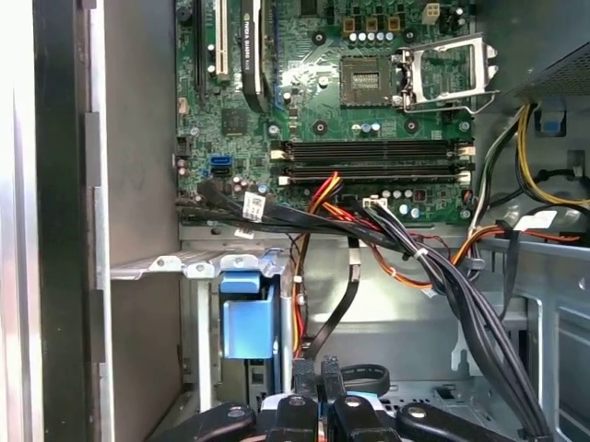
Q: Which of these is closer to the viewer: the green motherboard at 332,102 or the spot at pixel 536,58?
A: the spot at pixel 536,58
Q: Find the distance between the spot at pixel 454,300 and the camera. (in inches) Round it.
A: 9 in
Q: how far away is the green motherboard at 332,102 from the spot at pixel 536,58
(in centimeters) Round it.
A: 14 cm
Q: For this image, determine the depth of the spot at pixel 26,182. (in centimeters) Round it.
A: 33 cm
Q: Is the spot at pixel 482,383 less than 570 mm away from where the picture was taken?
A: yes
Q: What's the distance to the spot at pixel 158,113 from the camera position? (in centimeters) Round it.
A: 27 cm
